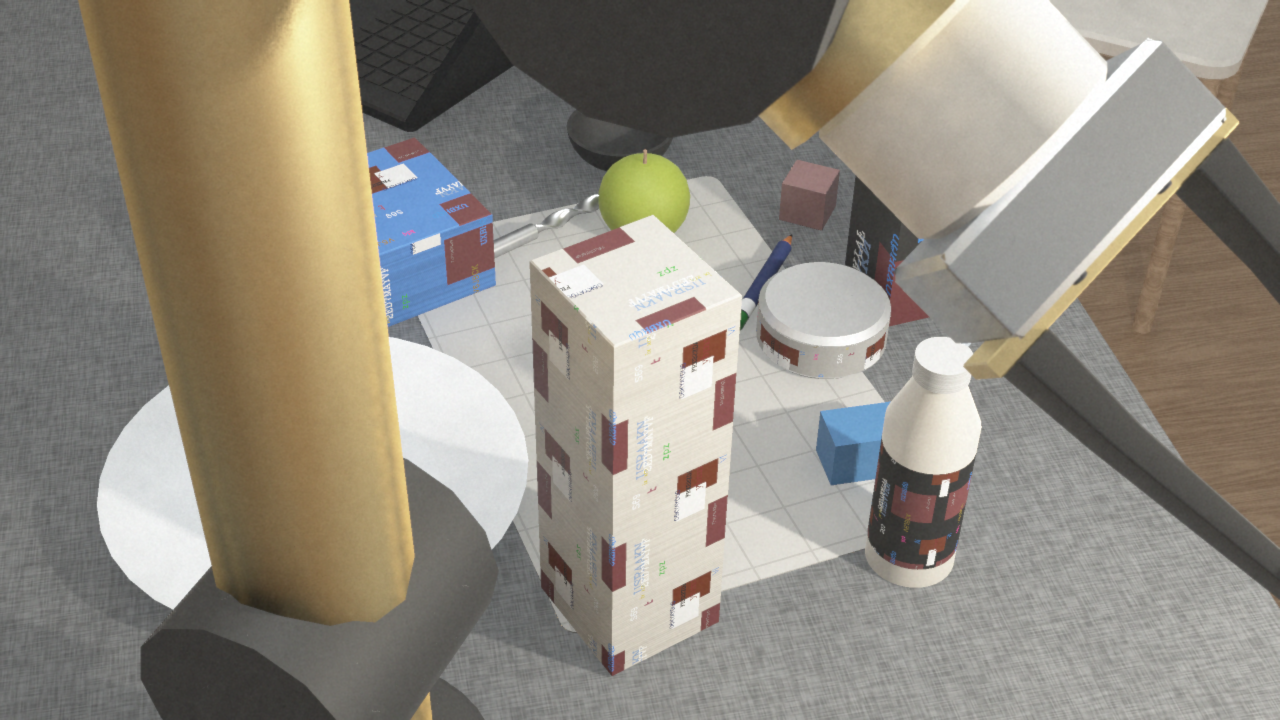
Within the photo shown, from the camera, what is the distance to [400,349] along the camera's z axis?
105.4cm

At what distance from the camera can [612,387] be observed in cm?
75.0

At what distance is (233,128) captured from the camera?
0.513 meters

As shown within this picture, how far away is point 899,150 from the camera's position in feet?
1.409

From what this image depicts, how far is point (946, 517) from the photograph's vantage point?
2.956 feet

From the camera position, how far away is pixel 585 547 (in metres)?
0.850

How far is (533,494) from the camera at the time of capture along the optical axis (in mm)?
985

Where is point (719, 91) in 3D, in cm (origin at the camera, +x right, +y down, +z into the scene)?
(2.0, -6.7, 41.9)

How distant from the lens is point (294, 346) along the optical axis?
1.882 feet

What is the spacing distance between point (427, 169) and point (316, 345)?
22.31 inches

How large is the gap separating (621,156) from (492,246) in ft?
0.475

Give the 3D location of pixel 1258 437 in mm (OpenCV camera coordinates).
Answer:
(853, 107, 2304)

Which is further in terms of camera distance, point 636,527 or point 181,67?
point 636,527

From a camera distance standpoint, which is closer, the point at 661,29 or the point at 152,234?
the point at 661,29

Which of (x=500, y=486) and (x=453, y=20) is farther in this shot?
(x=453, y=20)

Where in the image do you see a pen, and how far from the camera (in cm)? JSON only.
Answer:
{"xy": [763, 278], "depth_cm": 112.8}

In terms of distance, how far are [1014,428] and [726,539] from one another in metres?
0.207

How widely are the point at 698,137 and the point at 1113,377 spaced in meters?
0.376
